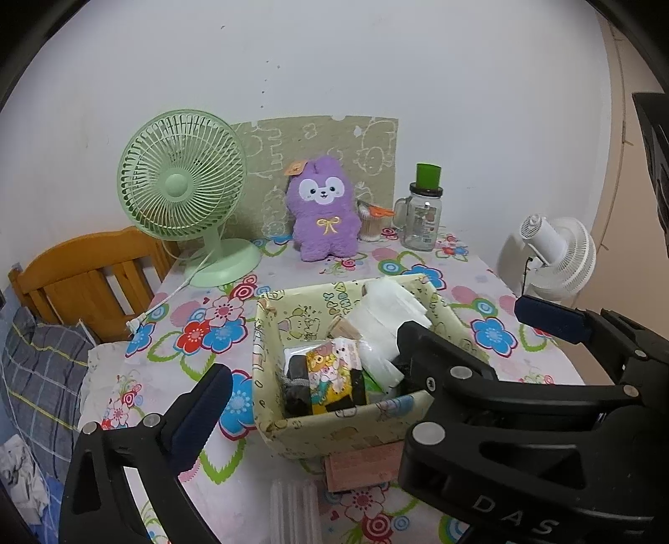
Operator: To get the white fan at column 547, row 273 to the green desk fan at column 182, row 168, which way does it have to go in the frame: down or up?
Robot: up
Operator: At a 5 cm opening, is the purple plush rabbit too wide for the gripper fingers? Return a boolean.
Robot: True
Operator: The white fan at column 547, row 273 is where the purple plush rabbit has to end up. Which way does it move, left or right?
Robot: right
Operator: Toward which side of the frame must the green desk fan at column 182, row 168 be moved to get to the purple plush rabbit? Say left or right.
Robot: right
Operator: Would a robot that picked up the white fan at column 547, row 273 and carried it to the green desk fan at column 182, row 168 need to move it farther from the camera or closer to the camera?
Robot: closer
